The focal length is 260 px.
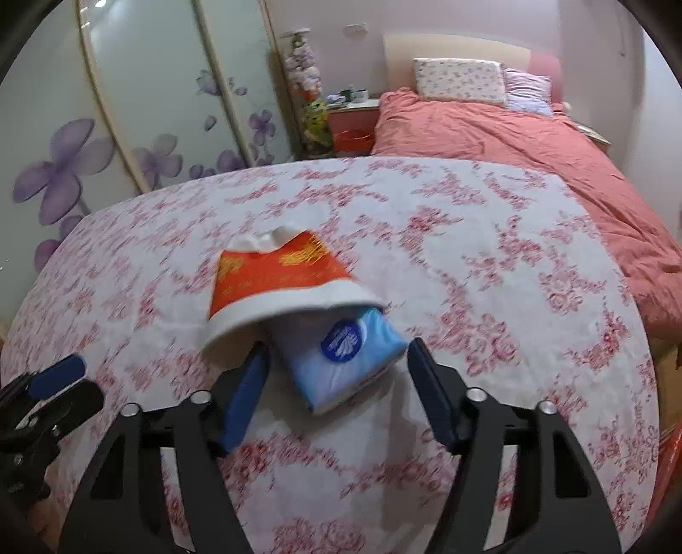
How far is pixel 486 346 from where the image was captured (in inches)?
4.83

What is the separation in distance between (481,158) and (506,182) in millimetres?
724

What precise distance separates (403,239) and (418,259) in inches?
0.92

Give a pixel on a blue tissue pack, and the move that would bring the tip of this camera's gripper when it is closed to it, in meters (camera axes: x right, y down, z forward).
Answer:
[341,354], offset (0.000, -0.006, -0.025)

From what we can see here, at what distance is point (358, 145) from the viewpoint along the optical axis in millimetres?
1632

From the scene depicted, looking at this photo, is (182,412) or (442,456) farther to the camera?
(442,456)

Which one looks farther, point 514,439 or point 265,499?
point 265,499

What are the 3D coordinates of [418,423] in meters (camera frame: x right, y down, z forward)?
(0.036, 0.067, 0.104)

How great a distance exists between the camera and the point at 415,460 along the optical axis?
93 mm

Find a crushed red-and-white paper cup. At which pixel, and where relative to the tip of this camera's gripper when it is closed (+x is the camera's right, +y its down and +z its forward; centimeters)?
[281,277], offset (-2.7, -3.7, -1.4)

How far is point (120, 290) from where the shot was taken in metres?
0.211

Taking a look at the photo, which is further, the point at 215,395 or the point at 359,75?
the point at 359,75

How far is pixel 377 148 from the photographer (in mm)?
1041

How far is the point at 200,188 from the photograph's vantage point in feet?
1.089

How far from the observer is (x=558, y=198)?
196 millimetres

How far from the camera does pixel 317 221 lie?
0.718 ft

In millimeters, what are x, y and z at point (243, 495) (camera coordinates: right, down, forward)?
(-47, 105, 89)

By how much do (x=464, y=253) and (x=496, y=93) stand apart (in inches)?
76.87

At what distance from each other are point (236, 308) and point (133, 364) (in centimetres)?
13.6

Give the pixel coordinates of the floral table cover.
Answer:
[490, 273]
